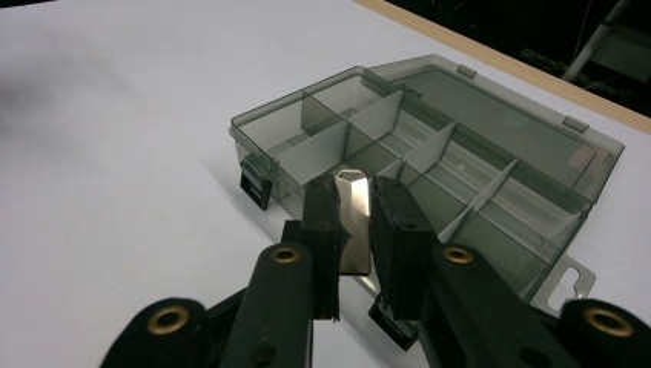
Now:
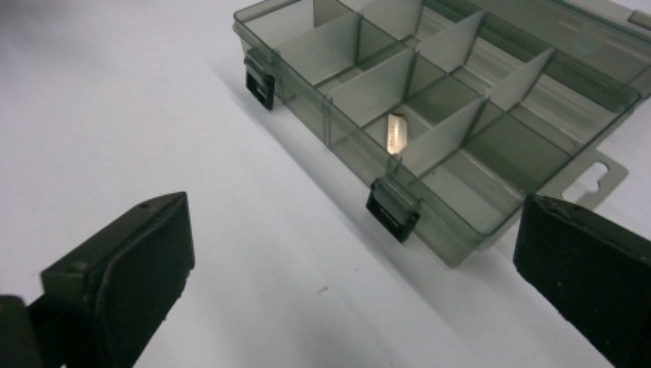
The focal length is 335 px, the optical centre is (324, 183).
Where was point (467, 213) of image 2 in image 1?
hidden
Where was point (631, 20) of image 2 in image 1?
[565, 123]
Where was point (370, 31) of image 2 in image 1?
[356, 134]
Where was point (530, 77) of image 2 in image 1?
[501, 181]
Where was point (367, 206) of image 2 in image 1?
[370, 313]
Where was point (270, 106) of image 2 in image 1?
[266, 207]
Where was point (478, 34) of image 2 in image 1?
[451, 138]
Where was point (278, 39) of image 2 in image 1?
[271, 142]
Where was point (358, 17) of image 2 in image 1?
[347, 124]
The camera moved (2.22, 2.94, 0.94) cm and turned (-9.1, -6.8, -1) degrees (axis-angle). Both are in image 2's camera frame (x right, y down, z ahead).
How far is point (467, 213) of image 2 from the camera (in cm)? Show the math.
In image 1: hidden, so can't triangulate
Depth by eye ≈ 17.7 cm
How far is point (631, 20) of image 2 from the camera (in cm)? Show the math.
In image 1: (565, 123)
Lens distortion: small
Without the rotation = (565, 123) rotated by (9.1, 6.8, 1) degrees = (646, 62)
Parallax in y = 62 - 20 = 42 px
Pixels from centre = 62 - 183 = -121 px
Depth = (focal length * move down - pixels from centre * move ahead) / parallax = (335 * 2.94 - (-121) * 0.94) / 42 = (984.9 - (-113.74)) / 42 = 1098.64 / 42 = 26.2 cm
